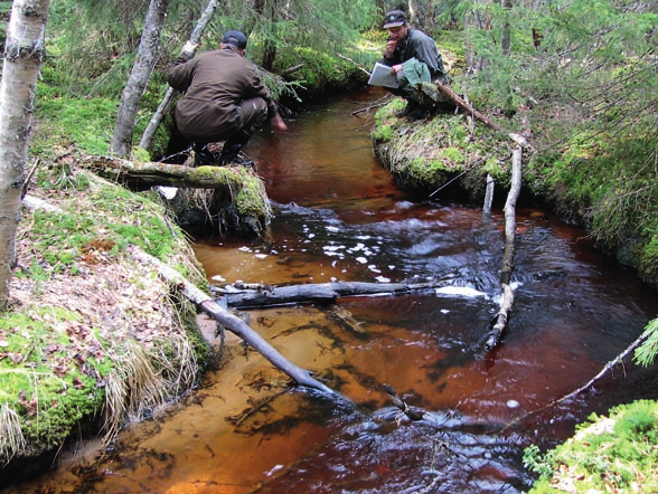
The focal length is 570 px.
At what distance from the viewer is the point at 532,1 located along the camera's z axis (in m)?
9.38

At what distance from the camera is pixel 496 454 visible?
13.7 ft

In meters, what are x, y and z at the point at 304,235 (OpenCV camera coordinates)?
(-0.34, -0.17, 8.33)

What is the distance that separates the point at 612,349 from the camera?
5.52 metres

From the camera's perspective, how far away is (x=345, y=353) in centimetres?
549

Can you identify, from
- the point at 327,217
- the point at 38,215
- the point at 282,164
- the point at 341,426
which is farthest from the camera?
the point at 282,164

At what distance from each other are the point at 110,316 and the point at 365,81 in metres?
15.5

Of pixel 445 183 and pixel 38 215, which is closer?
pixel 38 215

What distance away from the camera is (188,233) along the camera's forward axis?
26.7 ft

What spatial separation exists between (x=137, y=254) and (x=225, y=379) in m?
1.47

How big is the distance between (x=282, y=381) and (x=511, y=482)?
2114 millimetres

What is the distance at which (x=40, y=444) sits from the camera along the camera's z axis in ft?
12.7

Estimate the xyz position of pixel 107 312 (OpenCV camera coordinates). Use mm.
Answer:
(-1802, 541, 4772)

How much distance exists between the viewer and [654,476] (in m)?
3.03

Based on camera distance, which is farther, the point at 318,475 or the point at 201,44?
the point at 201,44

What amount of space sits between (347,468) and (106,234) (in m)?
3.27

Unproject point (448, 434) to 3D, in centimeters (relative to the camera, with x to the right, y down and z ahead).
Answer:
(94, 148, 438)

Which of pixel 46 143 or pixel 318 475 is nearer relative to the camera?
pixel 318 475

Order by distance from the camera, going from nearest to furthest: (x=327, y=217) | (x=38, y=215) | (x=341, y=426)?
(x=341, y=426) → (x=38, y=215) → (x=327, y=217)

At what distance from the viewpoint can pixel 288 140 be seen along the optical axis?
13169 mm

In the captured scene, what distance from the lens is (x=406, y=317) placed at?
20.2 ft

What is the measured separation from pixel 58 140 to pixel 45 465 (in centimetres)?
497

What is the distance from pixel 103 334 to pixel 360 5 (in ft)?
36.9
